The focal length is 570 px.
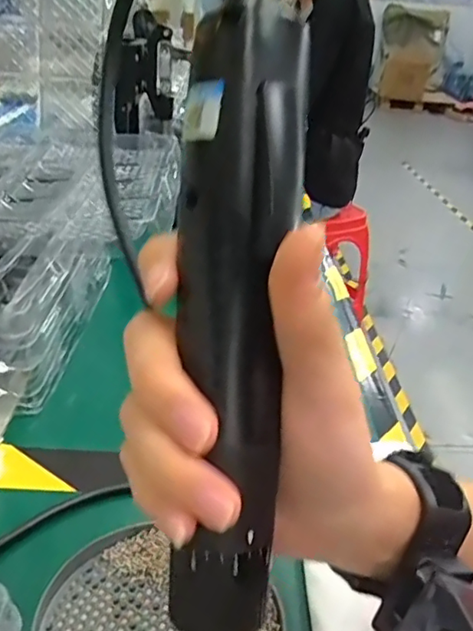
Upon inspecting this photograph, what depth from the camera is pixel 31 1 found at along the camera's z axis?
653 mm

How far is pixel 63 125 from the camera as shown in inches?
26.73

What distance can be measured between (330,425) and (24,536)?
0.881 feet

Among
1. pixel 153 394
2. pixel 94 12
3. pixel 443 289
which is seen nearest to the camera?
pixel 153 394

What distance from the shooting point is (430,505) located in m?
0.225

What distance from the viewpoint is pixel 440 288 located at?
7.966 ft

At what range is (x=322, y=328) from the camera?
163 millimetres

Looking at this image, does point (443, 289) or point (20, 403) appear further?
point (443, 289)

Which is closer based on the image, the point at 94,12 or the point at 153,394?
the point at 153,394

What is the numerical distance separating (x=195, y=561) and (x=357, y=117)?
1.833m

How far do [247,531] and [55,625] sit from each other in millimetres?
148

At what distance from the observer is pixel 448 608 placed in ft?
0.632

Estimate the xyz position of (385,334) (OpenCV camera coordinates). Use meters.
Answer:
(0.582, 0.074, 2.228)

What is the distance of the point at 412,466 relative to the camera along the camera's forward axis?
235 millimetres

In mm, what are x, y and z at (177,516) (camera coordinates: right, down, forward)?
(-18, 60, 167)

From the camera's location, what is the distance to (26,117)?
0.690 metres

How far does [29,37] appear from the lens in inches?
26.24

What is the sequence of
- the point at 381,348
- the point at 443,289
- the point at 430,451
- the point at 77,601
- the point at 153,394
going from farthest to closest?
the point at 443,289 → the point at 381,348 → the point at 430,451 → the point at 77,601 → the point at 153,394

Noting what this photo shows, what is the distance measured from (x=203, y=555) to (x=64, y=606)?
13.9cm

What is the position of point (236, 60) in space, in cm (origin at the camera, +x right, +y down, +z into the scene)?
(0.0, -7.8, 17.8)

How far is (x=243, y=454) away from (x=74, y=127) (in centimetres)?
60.2

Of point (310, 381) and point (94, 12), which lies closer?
point (310, 381)

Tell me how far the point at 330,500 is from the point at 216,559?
43mm
